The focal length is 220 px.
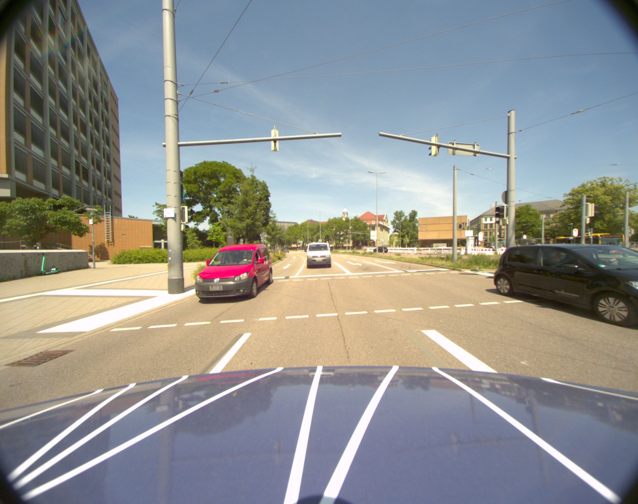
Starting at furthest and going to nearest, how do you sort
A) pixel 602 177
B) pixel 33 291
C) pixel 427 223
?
1. pixel 602 177
2. pixel 427 223
3. pixel 33 291

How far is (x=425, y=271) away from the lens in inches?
528

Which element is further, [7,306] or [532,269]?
[7,306]

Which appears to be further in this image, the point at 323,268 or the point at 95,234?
the point at 95,234

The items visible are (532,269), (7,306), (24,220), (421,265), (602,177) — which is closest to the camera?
(532,269)

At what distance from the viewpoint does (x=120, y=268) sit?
1779 cm

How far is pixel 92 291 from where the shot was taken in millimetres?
8621

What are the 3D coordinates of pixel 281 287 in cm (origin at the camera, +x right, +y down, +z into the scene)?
(-169, 143, 965)

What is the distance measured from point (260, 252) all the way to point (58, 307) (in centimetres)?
605

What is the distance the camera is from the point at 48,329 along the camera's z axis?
16.1 feet

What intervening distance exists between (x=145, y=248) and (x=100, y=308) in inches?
1034

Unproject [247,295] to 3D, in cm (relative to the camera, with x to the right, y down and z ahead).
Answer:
(-221, 124, 684)

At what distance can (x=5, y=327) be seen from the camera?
4985 millimetres

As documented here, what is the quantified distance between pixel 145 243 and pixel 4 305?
24842mm

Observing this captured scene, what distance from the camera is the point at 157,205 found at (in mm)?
68509

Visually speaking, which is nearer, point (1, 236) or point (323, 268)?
point (323, 268)

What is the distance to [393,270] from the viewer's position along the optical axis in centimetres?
1469

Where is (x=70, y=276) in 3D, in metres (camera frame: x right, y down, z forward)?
(-13.58, 1.22, 12.20)

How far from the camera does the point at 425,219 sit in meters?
48.3

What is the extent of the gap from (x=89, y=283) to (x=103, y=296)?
372 centimetres

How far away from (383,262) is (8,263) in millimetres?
22923

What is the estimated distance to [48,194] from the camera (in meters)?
24.7

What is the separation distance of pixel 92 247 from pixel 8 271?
62.2ft
